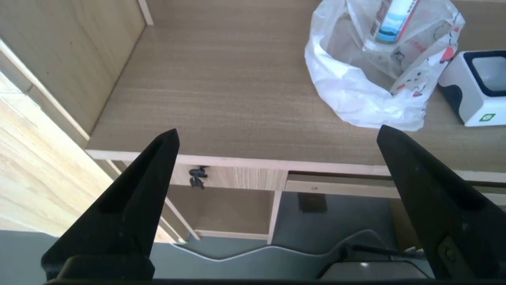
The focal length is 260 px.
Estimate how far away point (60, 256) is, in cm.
6.9
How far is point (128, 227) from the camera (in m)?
0.083
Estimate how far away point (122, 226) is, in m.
0.079
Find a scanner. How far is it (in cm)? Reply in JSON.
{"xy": [478, 90], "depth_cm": 39.0}
